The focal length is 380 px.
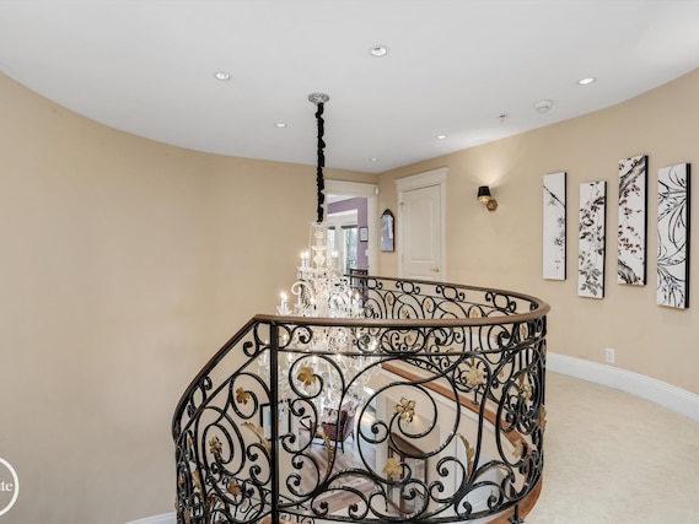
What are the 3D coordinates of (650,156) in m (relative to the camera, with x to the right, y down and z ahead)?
(2.52, -0.88, 3.19)

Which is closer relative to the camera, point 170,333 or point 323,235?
point 323,235

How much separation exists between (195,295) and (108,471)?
2.08 metres

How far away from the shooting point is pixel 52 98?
3206mm

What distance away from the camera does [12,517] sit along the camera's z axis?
9.34 feet

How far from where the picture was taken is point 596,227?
3562 millimetres

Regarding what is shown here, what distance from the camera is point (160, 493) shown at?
4.31m

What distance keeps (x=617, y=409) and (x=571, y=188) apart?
6.72 ft

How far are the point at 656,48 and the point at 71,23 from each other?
369 cm

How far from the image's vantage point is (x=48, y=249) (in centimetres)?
319

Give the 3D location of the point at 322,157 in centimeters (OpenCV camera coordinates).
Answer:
(-23, -90, 322)

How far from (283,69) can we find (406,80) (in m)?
0.94

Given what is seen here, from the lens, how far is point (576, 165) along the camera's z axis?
3.73 metres

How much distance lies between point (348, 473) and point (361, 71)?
2.59 meters

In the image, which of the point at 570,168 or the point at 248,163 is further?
the point at 248,163

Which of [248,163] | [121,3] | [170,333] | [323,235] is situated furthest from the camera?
[248,163]

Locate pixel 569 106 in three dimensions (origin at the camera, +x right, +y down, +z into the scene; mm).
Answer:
(1996, -1419, 3450)

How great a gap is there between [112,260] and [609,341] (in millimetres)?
4997

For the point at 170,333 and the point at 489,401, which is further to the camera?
the point at 170,333

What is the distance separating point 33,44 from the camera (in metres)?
2.39

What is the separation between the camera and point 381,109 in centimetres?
349

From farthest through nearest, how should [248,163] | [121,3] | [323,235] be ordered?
1. [248,163]
2. [323,235]
3. [121,3]

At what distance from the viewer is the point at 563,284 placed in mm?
3868
